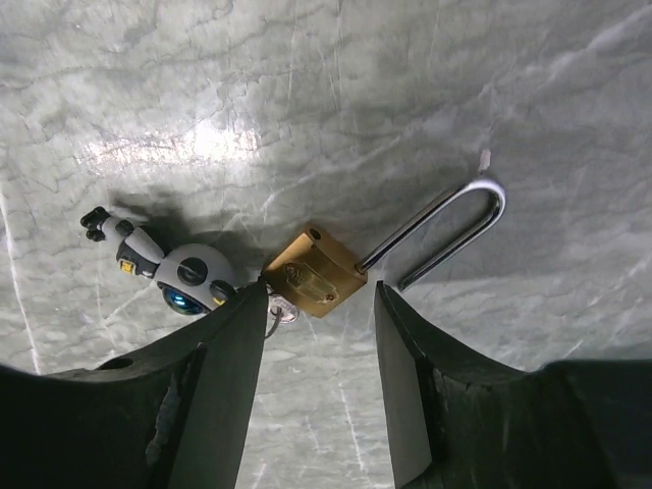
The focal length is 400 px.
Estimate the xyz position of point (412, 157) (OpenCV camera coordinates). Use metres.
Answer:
(0.025, -0.027, 0.125)

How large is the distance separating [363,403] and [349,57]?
0.537 ft

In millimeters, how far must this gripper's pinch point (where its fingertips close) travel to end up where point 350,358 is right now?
50

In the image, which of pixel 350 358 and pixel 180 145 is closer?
pixel 180 145

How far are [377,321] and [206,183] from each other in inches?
2.94

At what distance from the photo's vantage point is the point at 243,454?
9.50 inches

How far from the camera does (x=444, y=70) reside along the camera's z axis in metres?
0.110

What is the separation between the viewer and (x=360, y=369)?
188 millimetres

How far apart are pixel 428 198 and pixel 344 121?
1.49 inches

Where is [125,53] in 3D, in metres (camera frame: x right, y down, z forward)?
(-0.058, -0.053, 0.111)

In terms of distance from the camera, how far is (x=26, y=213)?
0.145 metres

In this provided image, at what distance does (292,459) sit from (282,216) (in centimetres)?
17.4

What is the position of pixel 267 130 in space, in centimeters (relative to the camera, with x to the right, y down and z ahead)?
(-2.0, -3.4, 12.3)

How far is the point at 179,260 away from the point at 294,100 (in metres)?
0.065

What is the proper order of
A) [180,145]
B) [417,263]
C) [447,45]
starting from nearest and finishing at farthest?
[447,45] → [180,145] → [417,263]

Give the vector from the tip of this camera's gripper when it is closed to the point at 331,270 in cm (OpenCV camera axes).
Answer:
(0.5, -0.9, -1.1)

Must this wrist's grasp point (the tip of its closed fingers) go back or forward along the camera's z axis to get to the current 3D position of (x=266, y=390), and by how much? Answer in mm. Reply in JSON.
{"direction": "forward", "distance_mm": 52}

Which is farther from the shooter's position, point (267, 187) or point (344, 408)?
point (344, 408)

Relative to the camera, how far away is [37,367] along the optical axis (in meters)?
0.200

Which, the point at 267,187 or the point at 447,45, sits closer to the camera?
the point at 447,45

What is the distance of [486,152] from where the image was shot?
4.85 inches

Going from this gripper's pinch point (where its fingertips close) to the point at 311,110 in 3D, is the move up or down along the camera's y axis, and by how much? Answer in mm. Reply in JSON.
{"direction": "up", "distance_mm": 57}

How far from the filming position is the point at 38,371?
202 millimetres

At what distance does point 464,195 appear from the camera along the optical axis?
0.433ft

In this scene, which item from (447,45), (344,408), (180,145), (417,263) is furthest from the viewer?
(344,408)

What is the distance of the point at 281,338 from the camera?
6.99 inches

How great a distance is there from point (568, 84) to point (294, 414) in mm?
190
